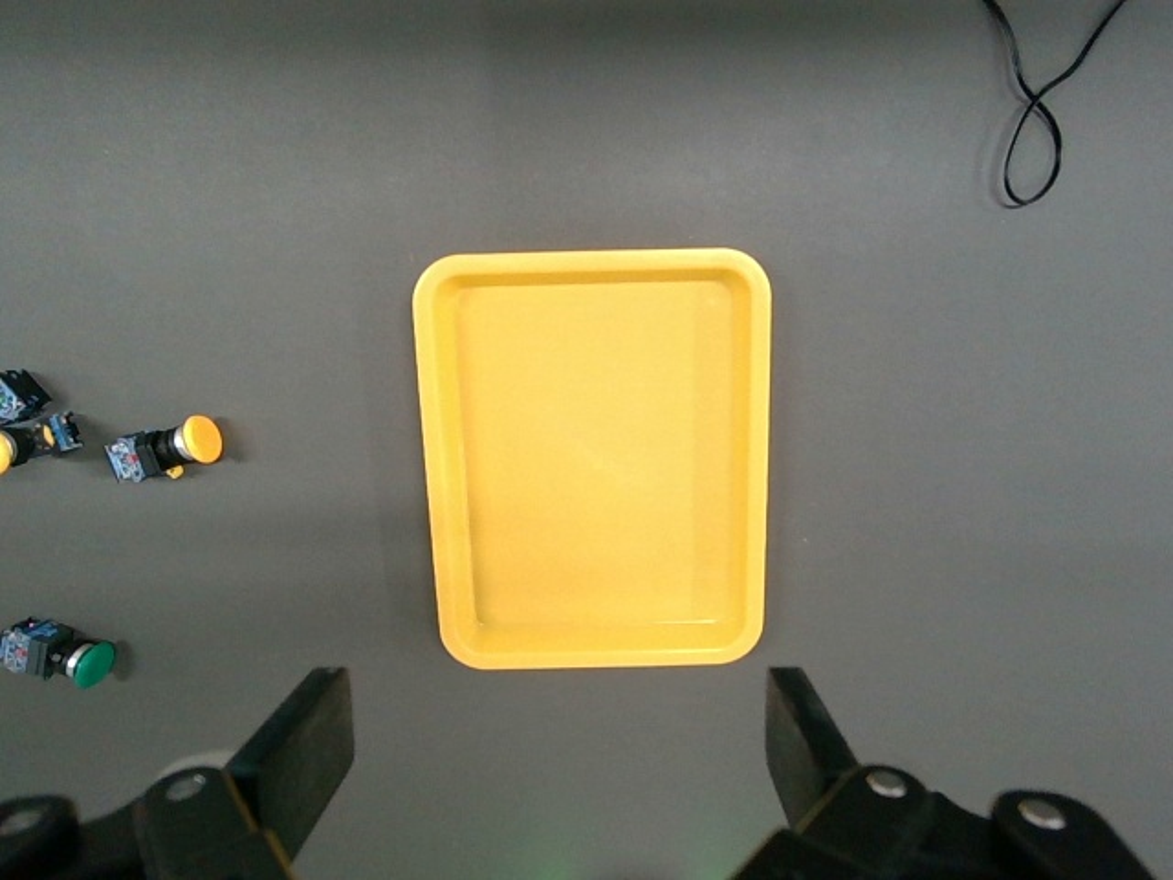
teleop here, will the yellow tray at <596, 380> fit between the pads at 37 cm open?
yes
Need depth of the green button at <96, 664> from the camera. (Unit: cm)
approximately 59.5 cm
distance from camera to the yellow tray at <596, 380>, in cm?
approximately 56.3 cm
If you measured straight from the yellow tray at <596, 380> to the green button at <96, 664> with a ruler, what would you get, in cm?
approximately 48.6 cm
